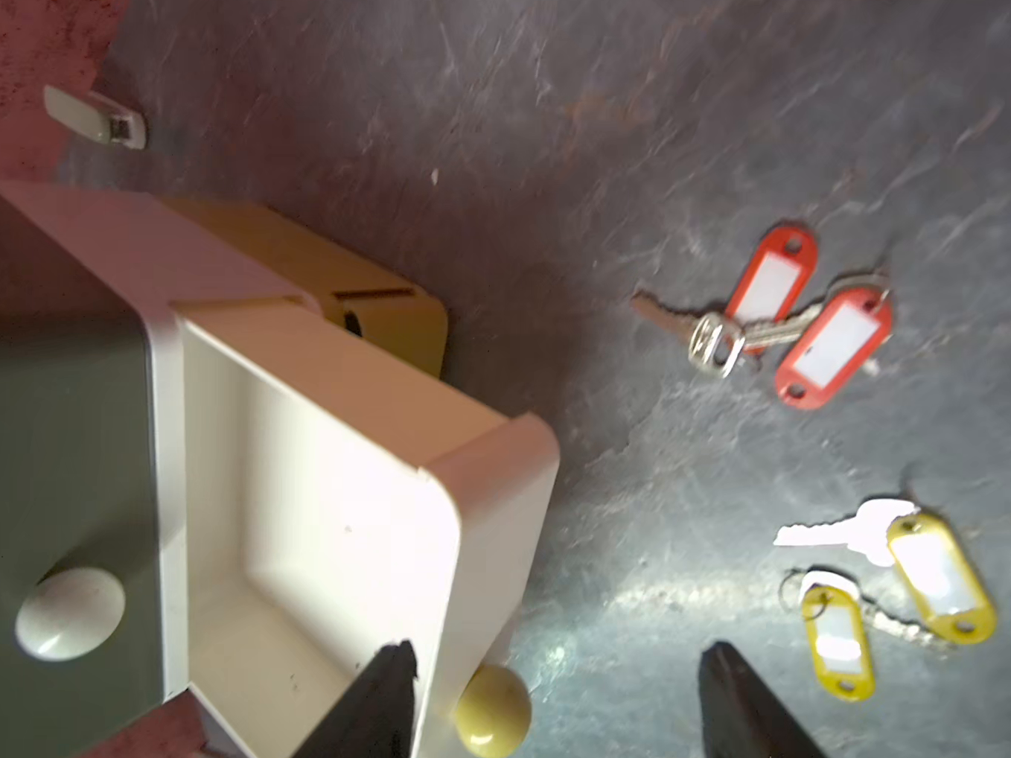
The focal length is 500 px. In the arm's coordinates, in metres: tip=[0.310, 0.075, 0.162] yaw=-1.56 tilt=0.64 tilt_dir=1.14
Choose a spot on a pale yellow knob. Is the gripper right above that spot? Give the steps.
Pale yellow knob: at (495, 708)
Where the gripper would land: (747, 454)
Gap right in the image ≈ -0.059 m
Gap up in the image ≈ -0.073 m
Image right, in the arm's axes = (cos(yaw), sin(yaw)) = (cos(-1.56), sin(-1.56)) = (0.011, -1.000)
Image up, in the arm's axes = (-sin(yaw), cos(yaw)) = (1.000, 0.011)
Move = gap right * image right + gap up * image up = -0.059 * (0.011, -1.000) + (-0.073) * (1.000, 0.011) = (-0.074, 0.058) m
Target = tip + move = (0.310, 0.075) + (-0.074, 0.058) = (0.236, 0.133) m
Length of the move = sqrt((-0.074)^2 + 0.058^2) = 0.094 m
Lined up (within 0.02 m)? 0.094 >= 0.02, so no
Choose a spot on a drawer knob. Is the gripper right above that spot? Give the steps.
Drawer knob: at (68, 618)
Where the gripper would land: (747, 454)
Gap right in the image ≈ -0.186 m
Gap up in the image ≈ -0.043 m
Image right, in the arm's axes = (cos(yaw), sin(yaw)) = (cos(-1.56), sin(-1.56)) = (0.011, -1.000)
Image up, in the arm's axes = (-sin(yaw), cos(yaw)) = (1.000, 0.011)
Move = gap right * image right + gap up * image up = -0.186 * (0.011, -1.000) + (-0.043) * (1.000, 0.011) = (-0.045, 0.186) m
Target = tip + move = (0.310, 0.075) + (-0.045, 0.186) = (0.265, 0.261) m
Length of the move = sqrt((-0.045)^2 + 0.186^2) = 0.191 m
Lined up (within 0.02 m)? 0.191 >= 0.02, so no
